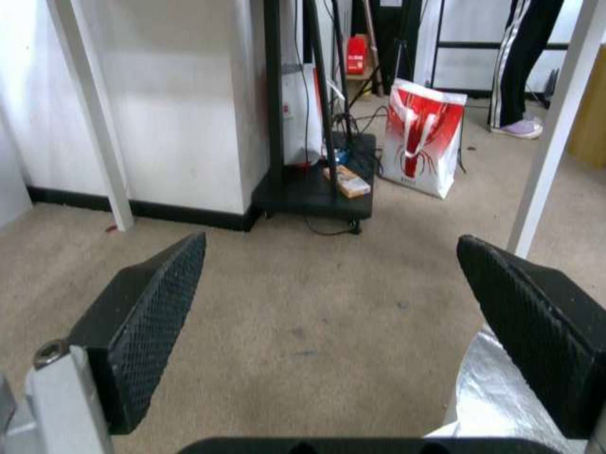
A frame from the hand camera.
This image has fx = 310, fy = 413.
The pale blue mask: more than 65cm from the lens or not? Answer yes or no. I'd need a view that shows the pale blue mask, and this one doesn't.
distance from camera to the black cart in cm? The black cart has a depth from the camera of 116cm.
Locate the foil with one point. (499,388)
